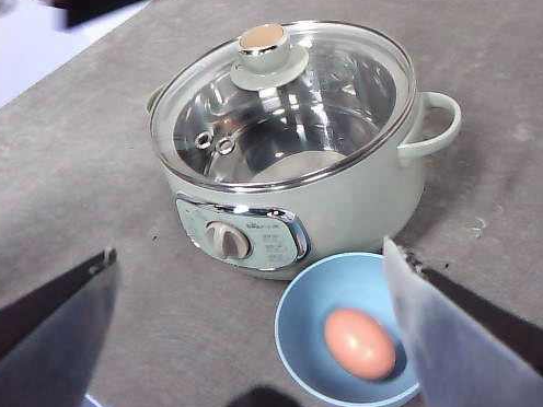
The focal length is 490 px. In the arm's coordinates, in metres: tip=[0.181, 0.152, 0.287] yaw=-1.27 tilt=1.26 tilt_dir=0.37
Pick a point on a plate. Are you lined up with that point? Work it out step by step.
Plate: at (291, 310)
Where the gripper would land if lowered straight down: below the picture
Gap right in the picture ≈ -0.017 m
Gap up in the picture ≈ 0.138 m
Picture right, in the arm's axes = (cos(yaw), sin(yaw)) = (cos(-1.27), sin(-1.27)) = (0.296, -0.955)
Picture up, in the arm's axes = (-sin(yaw), cos(yaw)) = (0.955, 0.296)
Move = gap right × picture right + gap up × picture up = -0.017 × (0.296, -0.955) + 0.138 × (0.955, 0.296) = (0.127, 0.057) m
Goal = tip + move = (0.181, 0.152) + (0.127, 0.057) = (0.308, 0.209) m
Distance to move = √(0.127² + 0.057²) = 0.139 m
Lined up (within 0.02 m)? 0.139 ≥ 0.02, so no
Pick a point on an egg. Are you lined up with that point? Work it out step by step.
Egg: at (359, 342)
Where the gripper would land if lowered straight down: below the picture
Gap right in the picture ≈ 0.030 m
Gap up in the picture ≈ 0.107 m
Picture right, in the arm's axes = (cos(yaw), sin(yaw)) = (cos(-1.27), sin(-1.27)) = (0.296, -0.955)
Picture up, in the arm's axes = (-sin(yaw), cos(yaw)) = (0.955, 0.296)
Move = gap right × picture right + gap up × picture up = 0.030 × (0.296, -0.955) + 0.107 × (0.955, 0.296) = (0.111, 0.003) m
Goal = tip + move = (0.181, 0.152) + (0.111, 0.003) = (0.292, 0.155) m
Distance to move = √(0.111² + 0.003²) = 0.111 m
Lined up (within 0.02 m)? 0.111 ≥ 0.02, so no
